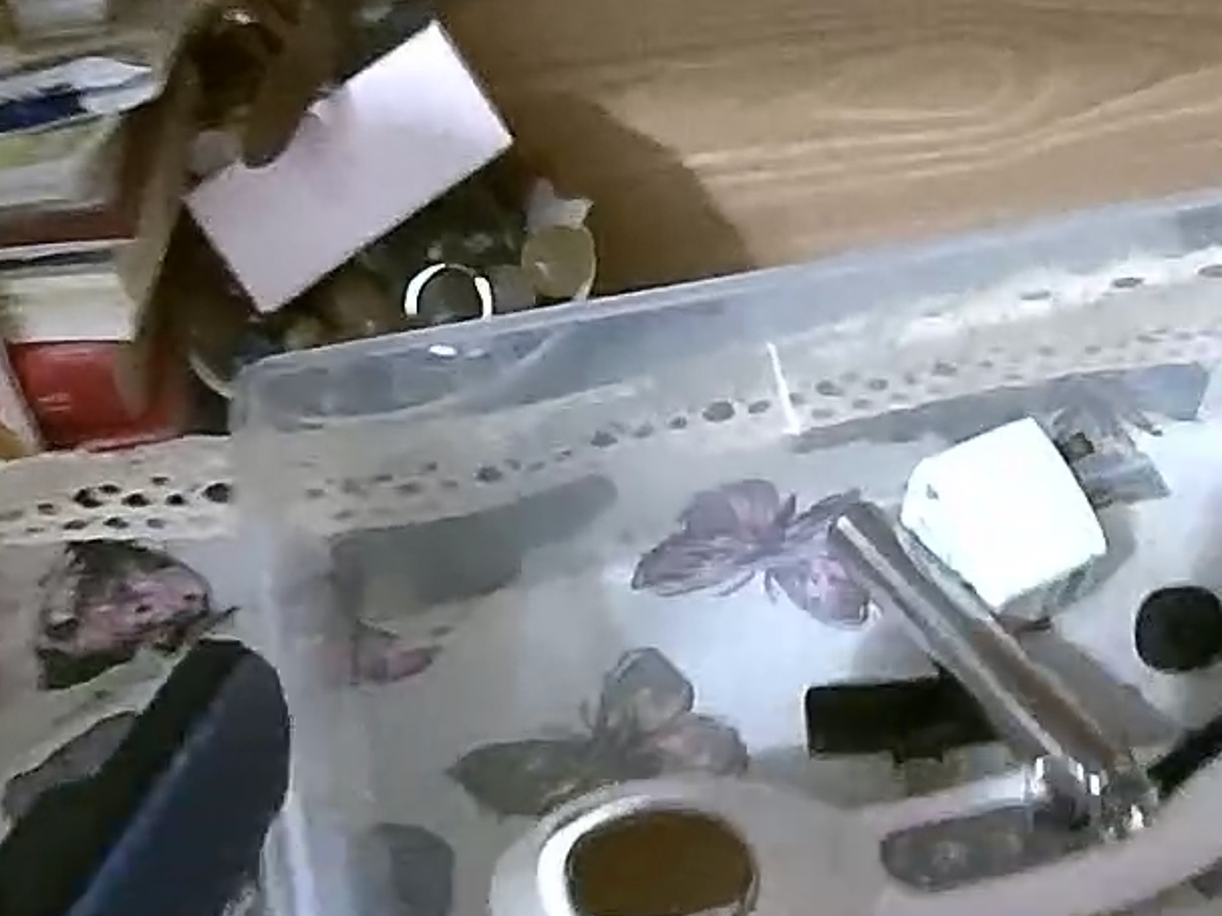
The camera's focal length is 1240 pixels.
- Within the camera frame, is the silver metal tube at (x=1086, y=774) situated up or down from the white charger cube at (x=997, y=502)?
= down
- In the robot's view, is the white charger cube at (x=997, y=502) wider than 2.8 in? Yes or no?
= no
